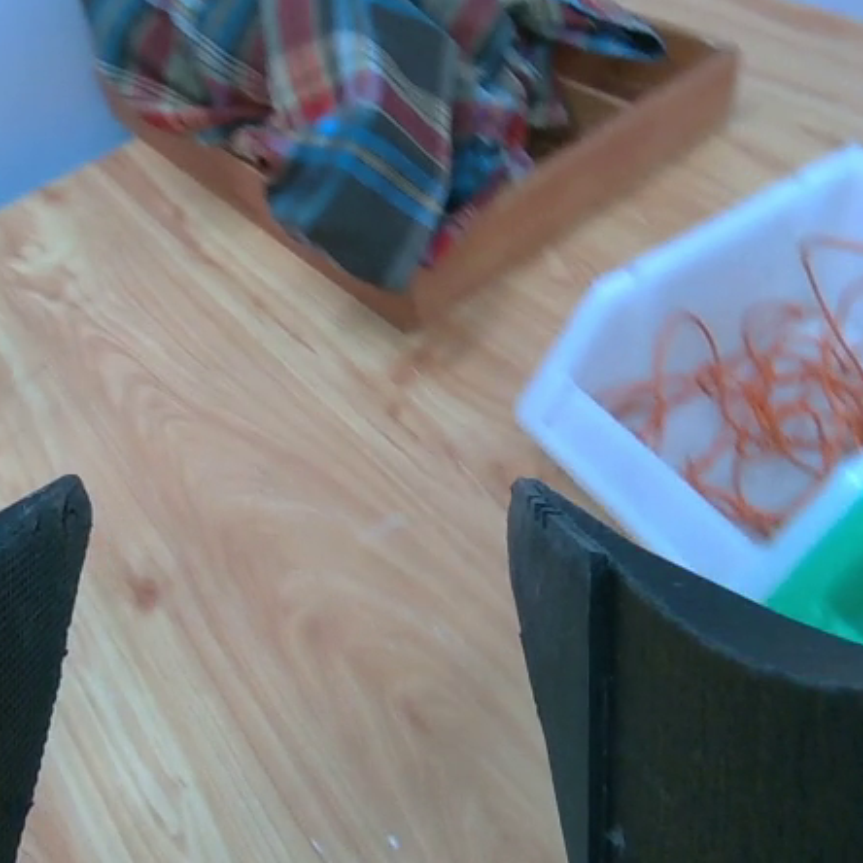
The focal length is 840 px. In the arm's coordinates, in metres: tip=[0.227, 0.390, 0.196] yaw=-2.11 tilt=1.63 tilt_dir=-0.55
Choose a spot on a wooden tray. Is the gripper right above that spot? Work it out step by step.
Wooden tray: pixel (646, 105)
Going straight down, the gripper lands at: (400, 824)
Error right in the image: about 0.158 m
Error up in the image: about 0.338 m
Image right, in the arm's axes = (cos(yaw), sin(yaw)) = (cos(-2.11), sin(-2.11)) = (-0.513, -0.858)
Image up, in the arm's axes = (-sin(yaw), cos(yaw)) = (0.858, -0.513)
Move = error right * image right + error up * image up = 0.158 * (-0.513, -0.858) + 0.338 * (0.858, -0.513) = (0.209, -0.309) m
Target = tip + move = (0.227, 0.390) + (0.209, -0.309) = (0.436, 0.081) m
Length of the move = sqrt(0.209^2 + (-0.309)^2) = 0.373 m
Lined up (within 0.02 m)? 0.373 >= 0.02, so no
